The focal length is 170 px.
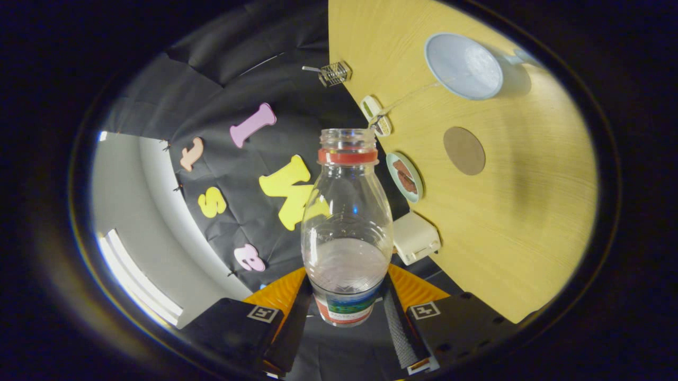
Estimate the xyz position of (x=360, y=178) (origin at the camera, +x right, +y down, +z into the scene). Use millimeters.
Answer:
(9, -11, 88)

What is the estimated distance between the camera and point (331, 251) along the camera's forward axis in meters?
0.09

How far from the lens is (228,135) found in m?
0.87

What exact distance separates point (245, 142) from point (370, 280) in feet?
3.52

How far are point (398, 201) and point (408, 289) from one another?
30.04 inches

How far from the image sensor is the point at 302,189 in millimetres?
892

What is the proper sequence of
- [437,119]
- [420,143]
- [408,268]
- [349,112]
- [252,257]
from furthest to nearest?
1. [252,257]
2. [408,268]
3. [349,112]
4. [420,143]
5. [437,119]

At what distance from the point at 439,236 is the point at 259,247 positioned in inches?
42.44

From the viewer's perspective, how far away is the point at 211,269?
135.8cm

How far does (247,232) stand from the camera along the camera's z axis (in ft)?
3.37

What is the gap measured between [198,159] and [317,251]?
1407 millimetres

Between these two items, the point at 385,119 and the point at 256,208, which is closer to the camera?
the point at 385,119

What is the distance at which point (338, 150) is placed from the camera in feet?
0.27

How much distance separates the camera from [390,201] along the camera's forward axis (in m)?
0.82

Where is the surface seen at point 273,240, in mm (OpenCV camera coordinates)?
(-446, 316, 1014)

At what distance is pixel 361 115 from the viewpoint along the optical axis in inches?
30.30

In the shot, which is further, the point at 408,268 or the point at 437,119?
the point at 408,268

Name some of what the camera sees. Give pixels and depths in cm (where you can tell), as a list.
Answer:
- uncapped plastic bottle [347,227]: 8.7 cm
- desk [529,211]
- cup [464,66]
